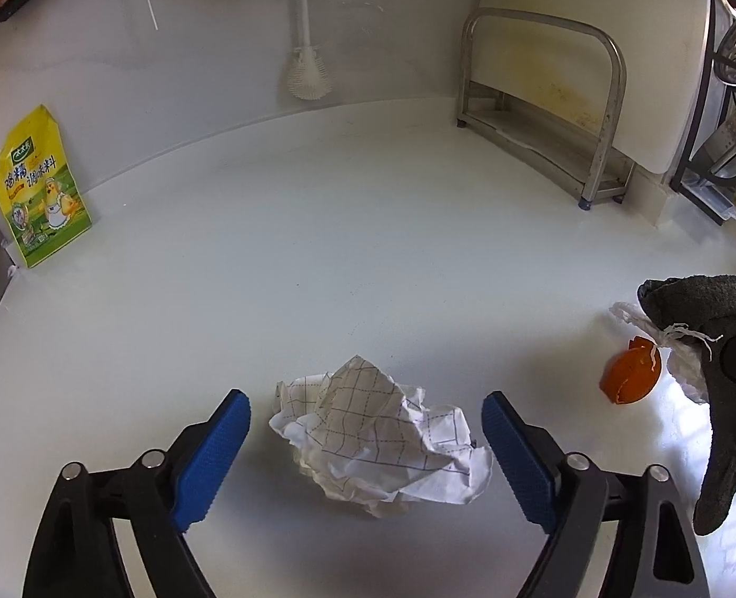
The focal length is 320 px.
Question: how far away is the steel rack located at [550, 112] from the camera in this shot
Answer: Approx. 9.4 inches.

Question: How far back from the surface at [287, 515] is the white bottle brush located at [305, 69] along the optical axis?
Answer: Approx. 6.6 inches.

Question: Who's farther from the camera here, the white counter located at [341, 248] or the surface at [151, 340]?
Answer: The white counter located at [341, 248].

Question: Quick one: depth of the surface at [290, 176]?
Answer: Approx. 11.3 inches.

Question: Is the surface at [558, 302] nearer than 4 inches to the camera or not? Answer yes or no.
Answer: No.

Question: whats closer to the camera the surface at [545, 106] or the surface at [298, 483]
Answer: The surface at [298, 483].

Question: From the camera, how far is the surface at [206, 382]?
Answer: Approx. 5.7 inches.

